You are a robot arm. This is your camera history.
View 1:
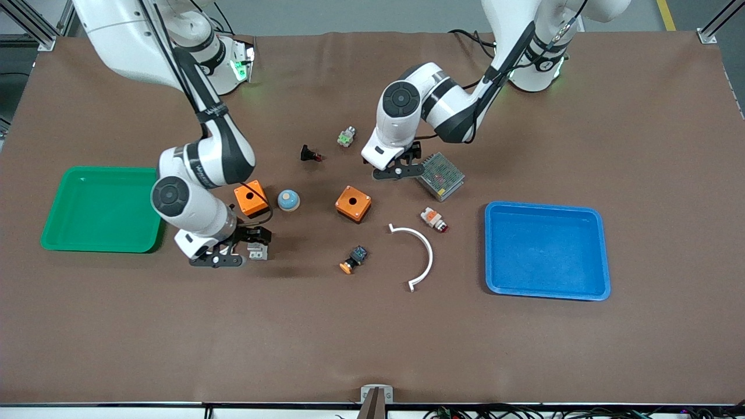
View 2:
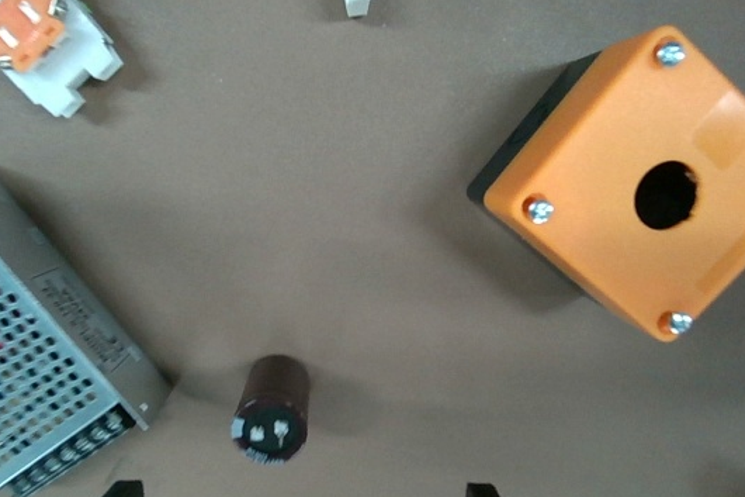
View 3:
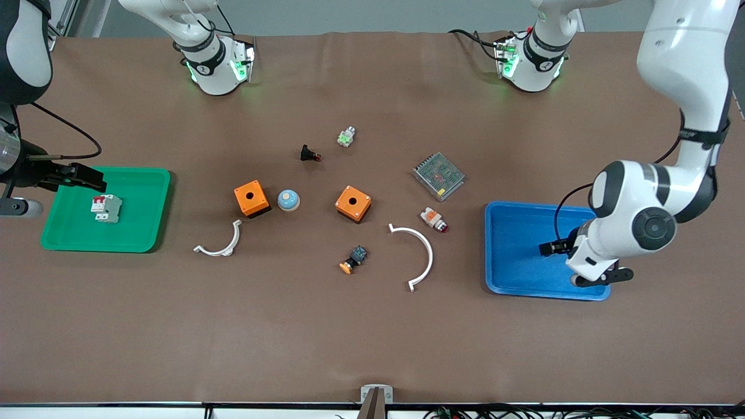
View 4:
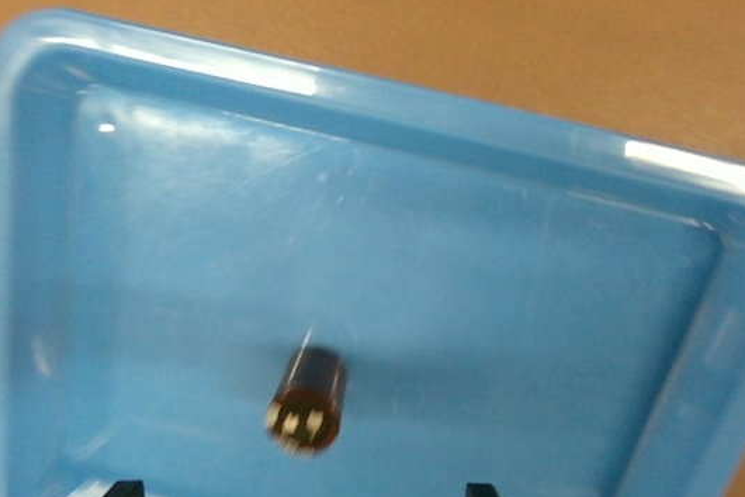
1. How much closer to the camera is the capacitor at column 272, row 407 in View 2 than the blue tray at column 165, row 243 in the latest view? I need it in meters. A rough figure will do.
0.04 metres
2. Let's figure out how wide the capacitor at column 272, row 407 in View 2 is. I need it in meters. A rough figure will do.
0.03 metres
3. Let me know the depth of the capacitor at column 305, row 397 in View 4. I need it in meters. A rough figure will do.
0.22 metres
